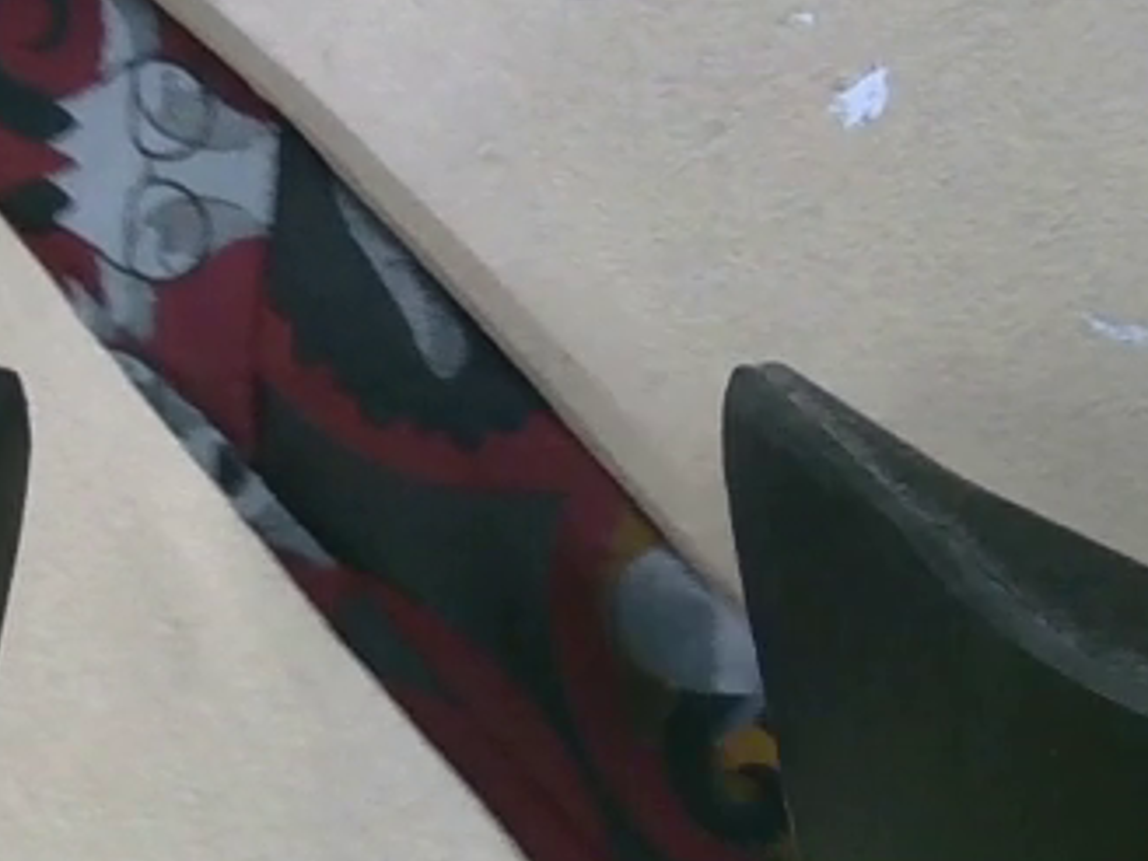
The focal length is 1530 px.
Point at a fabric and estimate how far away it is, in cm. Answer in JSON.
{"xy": [467, 547], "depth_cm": 18.5}
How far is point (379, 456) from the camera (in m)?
0.19
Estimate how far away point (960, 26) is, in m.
0.17
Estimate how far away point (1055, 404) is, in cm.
16.6
